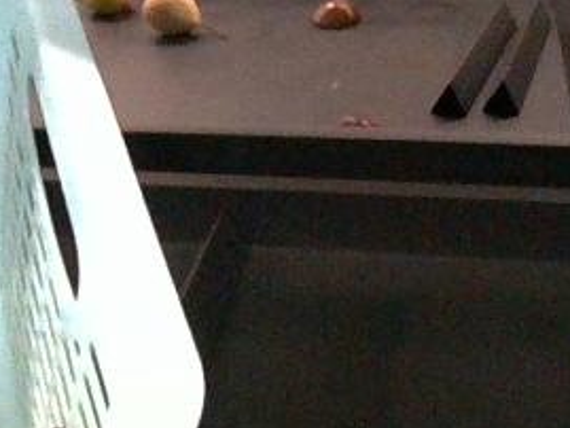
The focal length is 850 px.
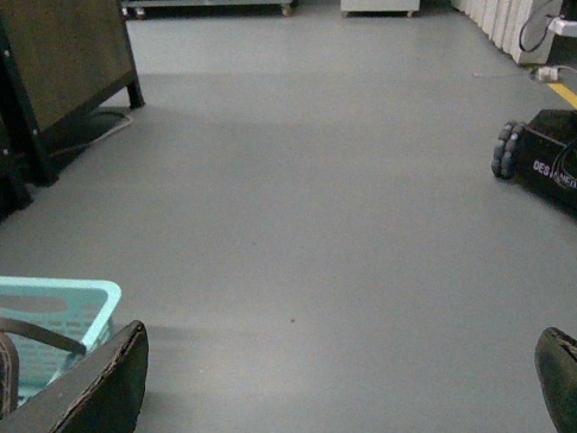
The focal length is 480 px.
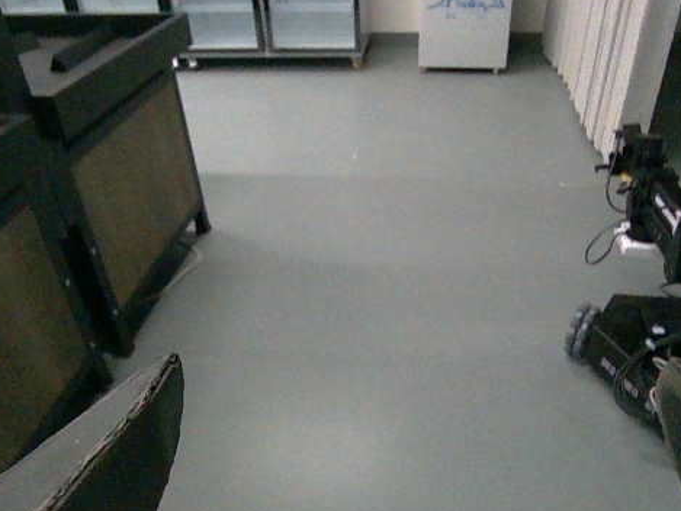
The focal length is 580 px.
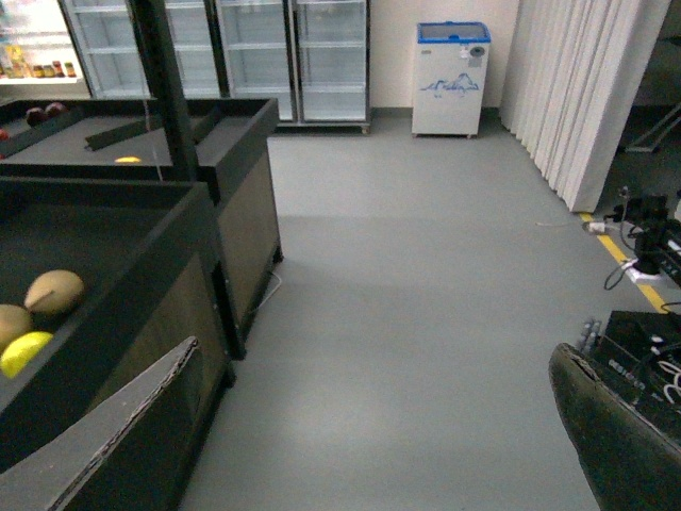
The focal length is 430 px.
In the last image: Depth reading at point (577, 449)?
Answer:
0.089 m.
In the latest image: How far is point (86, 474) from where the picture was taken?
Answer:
0.062 m.
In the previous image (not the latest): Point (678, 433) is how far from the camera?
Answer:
0.091 m.
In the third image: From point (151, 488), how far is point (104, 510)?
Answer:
0.013 m.
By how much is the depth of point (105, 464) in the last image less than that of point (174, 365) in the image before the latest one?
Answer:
0.033 m.
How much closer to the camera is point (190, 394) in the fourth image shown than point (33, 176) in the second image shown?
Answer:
1.228 m.
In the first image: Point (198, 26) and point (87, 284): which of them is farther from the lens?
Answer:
Point (198, 26).
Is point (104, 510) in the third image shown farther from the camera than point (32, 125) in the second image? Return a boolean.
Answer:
False
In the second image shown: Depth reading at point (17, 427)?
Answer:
0.068 m.
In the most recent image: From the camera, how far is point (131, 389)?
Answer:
0.079 m.
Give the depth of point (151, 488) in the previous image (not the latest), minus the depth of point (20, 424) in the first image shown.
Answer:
-0.302 m.
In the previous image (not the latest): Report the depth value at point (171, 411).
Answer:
0.097 m.
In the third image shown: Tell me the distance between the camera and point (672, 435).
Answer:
0.093 m.
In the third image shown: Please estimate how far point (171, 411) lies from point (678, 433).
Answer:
0.083 m.
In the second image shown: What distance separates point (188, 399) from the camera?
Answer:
0.714 m.
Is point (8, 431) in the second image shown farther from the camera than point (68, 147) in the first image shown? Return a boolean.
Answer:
False
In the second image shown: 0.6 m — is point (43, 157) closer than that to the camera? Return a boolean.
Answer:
False
